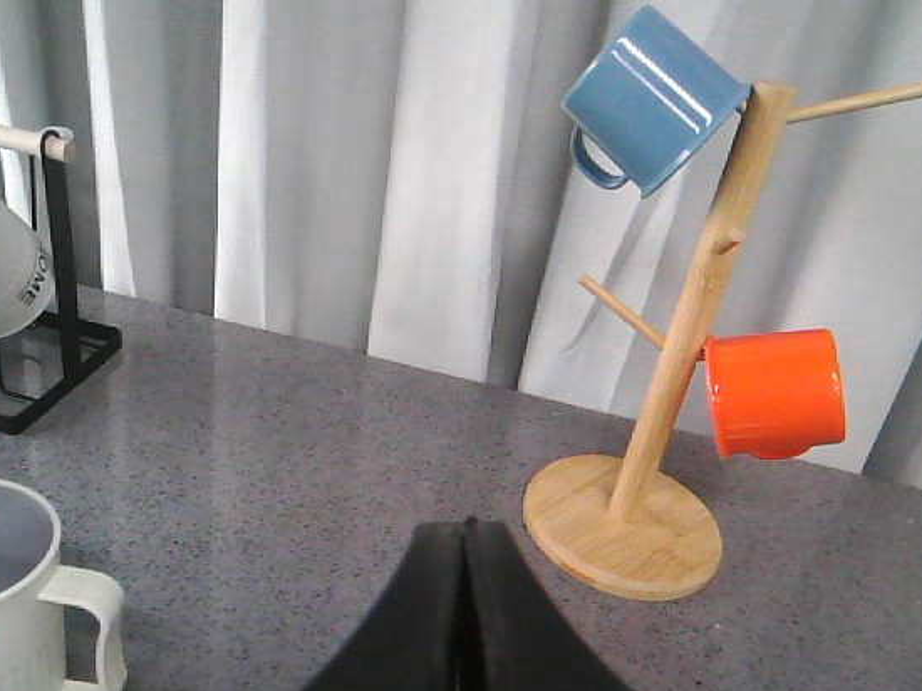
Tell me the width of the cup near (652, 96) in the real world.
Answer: Somewhere near 3.6 in.
